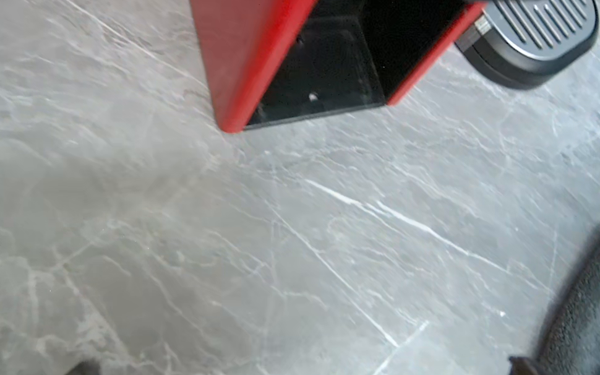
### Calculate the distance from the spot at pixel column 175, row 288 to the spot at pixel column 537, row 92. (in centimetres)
~25.4 centimetres

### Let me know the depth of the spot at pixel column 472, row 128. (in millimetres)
~252 millimetres

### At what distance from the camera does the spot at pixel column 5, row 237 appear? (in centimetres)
~17.4 centimetres

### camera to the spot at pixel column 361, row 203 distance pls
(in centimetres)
~22.0 centimetres

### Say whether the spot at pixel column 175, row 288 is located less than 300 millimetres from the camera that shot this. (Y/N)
Y

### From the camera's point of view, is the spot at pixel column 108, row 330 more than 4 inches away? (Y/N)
Y

